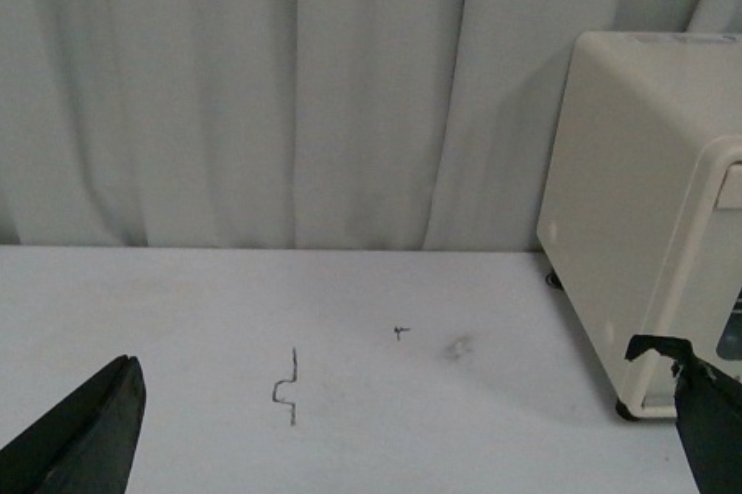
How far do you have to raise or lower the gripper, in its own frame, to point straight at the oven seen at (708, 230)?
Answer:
Down: 0.096 meters
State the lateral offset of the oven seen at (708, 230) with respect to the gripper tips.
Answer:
Right: 0.176 meters
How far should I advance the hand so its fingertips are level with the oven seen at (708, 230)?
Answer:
0.201 meters
